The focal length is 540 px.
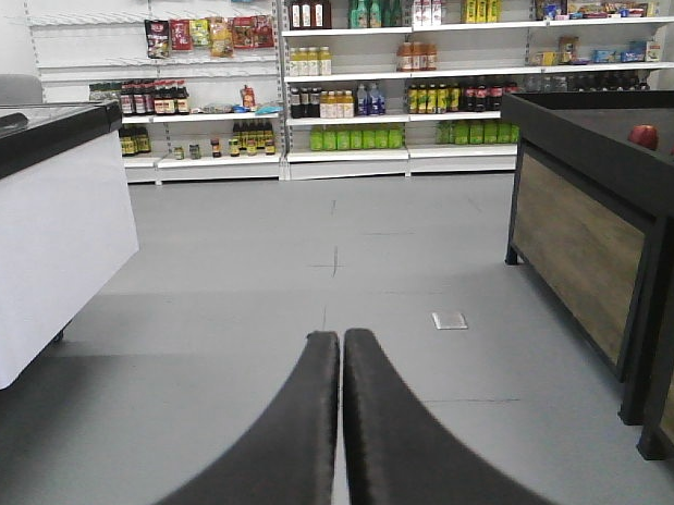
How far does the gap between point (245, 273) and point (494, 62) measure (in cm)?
269.1

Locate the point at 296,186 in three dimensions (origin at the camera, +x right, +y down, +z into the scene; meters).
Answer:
(-0.291, -0.472, 3.841)

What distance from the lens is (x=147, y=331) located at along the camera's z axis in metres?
2.06

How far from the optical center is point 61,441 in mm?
1527

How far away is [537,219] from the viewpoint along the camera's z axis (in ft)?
6.85

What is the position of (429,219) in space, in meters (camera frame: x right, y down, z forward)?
(0.530, -0.191, 3.091)

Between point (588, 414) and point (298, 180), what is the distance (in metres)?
2.82

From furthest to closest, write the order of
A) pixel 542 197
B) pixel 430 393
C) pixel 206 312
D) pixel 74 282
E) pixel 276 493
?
pixel 206 312 → pixel 542 197 → pixel 430 393 → pixel 74 282 → pixel 276 493

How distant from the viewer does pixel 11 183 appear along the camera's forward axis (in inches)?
47.56

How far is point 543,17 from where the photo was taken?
375.0 centimetres

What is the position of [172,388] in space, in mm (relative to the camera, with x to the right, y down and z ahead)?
(-521, 429, 1727)

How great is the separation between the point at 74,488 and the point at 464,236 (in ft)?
6.81

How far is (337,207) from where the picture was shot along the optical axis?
3.37 meters

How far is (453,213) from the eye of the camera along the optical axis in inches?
124.94

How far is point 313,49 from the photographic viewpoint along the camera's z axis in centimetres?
374.3

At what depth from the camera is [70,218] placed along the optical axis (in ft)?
4.81

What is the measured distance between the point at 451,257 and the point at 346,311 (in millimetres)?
709

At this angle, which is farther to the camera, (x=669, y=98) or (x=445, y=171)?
(x=445, y=171)

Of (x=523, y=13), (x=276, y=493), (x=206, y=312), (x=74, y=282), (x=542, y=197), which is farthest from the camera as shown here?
(x=523, y=13)

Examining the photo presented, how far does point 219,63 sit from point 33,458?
3.26m

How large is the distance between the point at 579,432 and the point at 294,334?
3.194 ft

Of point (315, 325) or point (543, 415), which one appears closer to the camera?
point (543, 415)

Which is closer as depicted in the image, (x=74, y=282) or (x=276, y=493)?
(x=276, y=493)
